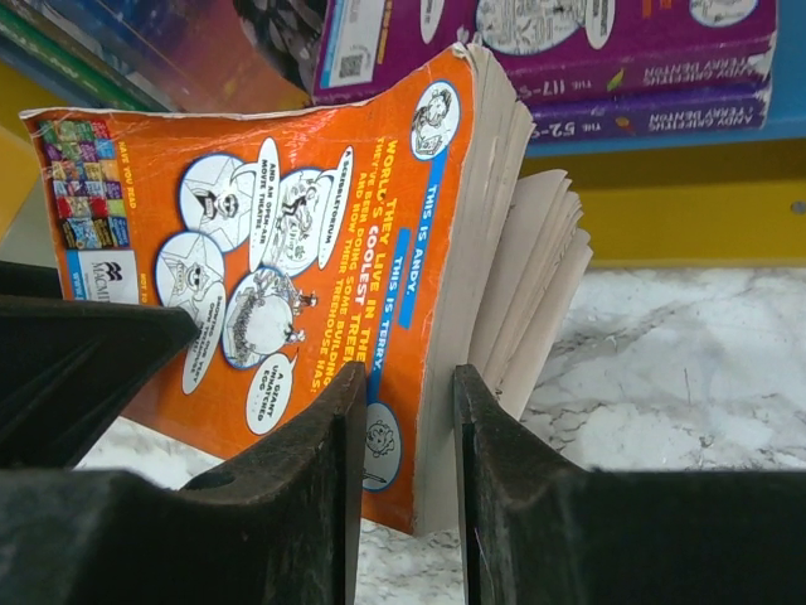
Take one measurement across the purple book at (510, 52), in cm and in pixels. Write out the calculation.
Real span ~ 19.7 cm
Opposite edges: (320, 52), (772, 52)
Span in pixels = 772 - 320 = 452 px
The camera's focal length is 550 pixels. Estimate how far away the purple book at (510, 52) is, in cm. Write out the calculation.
Distance from the camera = focal length * real span / span in pixels = 550 * 19.7 / 452 = 24.0 cm
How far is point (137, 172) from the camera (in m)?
0.216
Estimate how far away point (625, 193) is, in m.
0.383
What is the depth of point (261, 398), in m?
0.180
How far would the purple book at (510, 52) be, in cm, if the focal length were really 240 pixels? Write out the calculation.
Distance from the camera = focal length * real span / span in pixels = 240 * 19.7 / 452 = 10.5 cm
